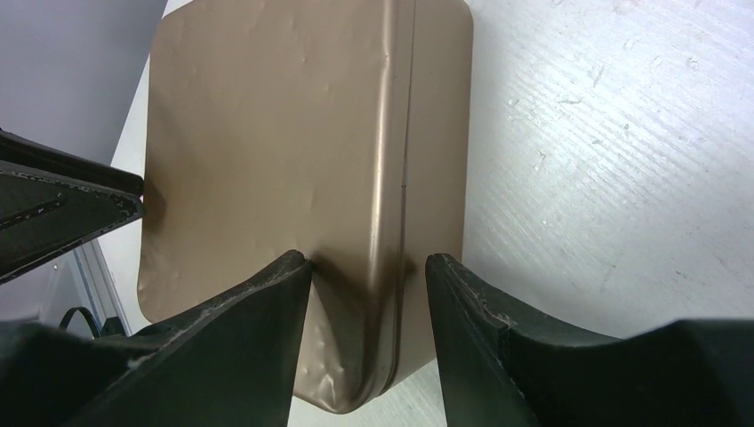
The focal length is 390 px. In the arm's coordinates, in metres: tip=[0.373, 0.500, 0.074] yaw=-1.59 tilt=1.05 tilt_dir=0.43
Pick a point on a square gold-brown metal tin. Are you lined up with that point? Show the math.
Square gold-brown metal tin: at (307, 122)
Spot straight below the gripper: (366, 260)
Gap right in the image ≈ -0.019 m
Gap up in the image ≈ 0.055 m
Image right, in the arm's axes = (cos(yaw), sin(yaw)) = (cos(-1.59), sin(-1.59)) = (-0.019, -1.000)
Image up, in the arm's axes = (-sin(yaw), cos(yaw)) = (1.000, -0.019)
Move = gap right · image right + gap up · image up = -0.019 · (-0.019, -1.000) + 0.055 · (1.000, -0.019) = (0.055, 0.018) m
New position = tip + move = (0.373, 0.500) + (0.055, 0.018) = (0.428, 0.518) m
Length of the move = √(0.055² + 0.018²) = 0.058 m
Lined up (within 0.02 m)? 0.058 ≥ 0.02, so no
